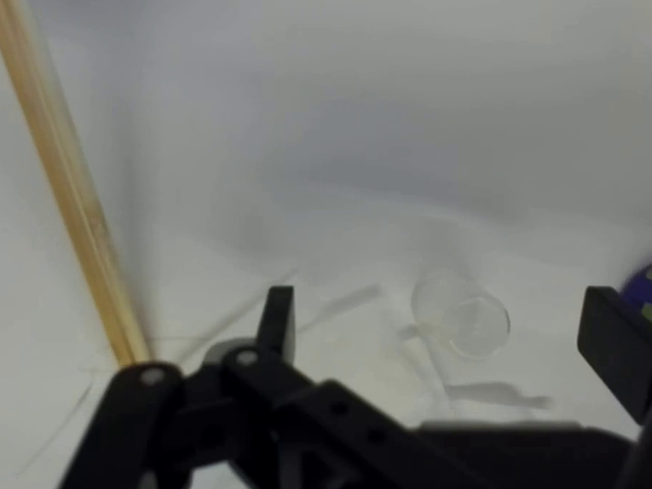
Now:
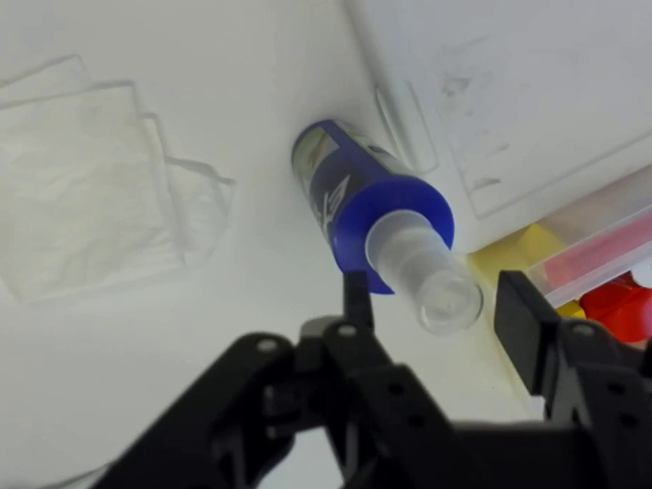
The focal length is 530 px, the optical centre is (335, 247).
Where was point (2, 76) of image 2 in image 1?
[197, 331]
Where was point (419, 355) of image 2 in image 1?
out of view
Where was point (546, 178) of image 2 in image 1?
out of view
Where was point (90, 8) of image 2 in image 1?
[309, 201]
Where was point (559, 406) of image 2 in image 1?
on the gripper
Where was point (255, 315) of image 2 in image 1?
out of view
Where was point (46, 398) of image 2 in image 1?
out of view
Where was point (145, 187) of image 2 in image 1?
hidden
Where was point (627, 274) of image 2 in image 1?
out of view
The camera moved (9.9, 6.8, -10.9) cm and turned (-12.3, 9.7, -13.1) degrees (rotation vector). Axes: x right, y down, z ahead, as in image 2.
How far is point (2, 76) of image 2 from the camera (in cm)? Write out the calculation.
Match in image 1: (197, 331)
Lens distortion: small
With the camera's turn undone = (197, 331) rotated by (12.3, -9.7, 13.1) degrees = (94, 173)
Disparity in y = 173 - 76 = 97 px
Pixels from centre = 173 - 247 = -74 px
Depth = (focal length * move down - pixels from centre * move ahead) / disparity = (530 * 6.8 - (-74) * (-10.9)) / 97 = (3604 - 806.6) / 97 = 2797.4 / 97 = 28.8 cm
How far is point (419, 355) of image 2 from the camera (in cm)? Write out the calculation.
Match in image 1: out of view, so can't triangulate
Estimated depth ≈ 41.3 cm
